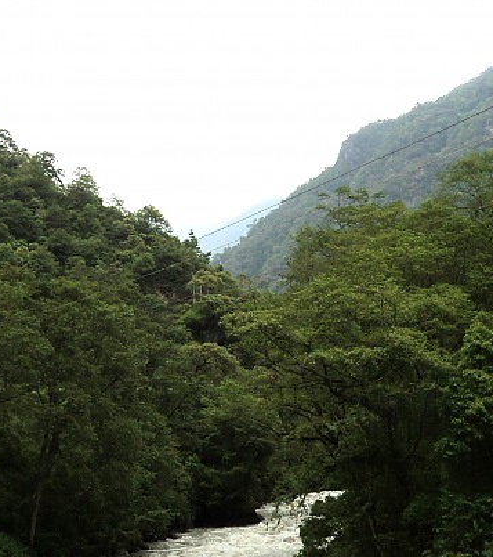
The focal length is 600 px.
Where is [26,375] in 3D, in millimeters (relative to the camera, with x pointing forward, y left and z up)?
(20922, 7808, -3462)

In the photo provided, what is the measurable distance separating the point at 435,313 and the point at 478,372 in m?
3.19

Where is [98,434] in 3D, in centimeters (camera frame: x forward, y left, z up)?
(2214, 564, -595)

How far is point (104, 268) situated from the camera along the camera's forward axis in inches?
1684

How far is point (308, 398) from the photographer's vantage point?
15985 mm

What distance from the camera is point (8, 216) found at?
4743 cm

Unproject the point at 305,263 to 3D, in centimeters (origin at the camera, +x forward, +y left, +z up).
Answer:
(2799, -268, 55)

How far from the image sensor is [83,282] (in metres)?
24.4

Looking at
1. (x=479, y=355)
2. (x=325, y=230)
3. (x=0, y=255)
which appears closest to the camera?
(x=479, y=355)

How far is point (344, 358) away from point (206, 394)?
77.7ft

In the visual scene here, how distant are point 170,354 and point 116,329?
35.0 feet

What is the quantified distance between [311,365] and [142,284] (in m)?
36.3

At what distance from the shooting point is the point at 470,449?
40.9 ft

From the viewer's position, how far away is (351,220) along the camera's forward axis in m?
28.4

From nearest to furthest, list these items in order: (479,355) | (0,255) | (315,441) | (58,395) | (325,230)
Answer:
(479,355)
(315,441)
(58,395)
(325,230)
(0,255)

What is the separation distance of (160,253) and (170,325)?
11.2 m

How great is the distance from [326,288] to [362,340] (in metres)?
2.02

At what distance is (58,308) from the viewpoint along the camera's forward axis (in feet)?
72.1

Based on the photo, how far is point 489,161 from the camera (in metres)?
24.4

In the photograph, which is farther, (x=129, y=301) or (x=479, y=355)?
(x=129, y=301)

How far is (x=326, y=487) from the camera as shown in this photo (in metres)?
15.6

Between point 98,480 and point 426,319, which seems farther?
point 98,480

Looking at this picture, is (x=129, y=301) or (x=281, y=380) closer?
(x=281, y=380)
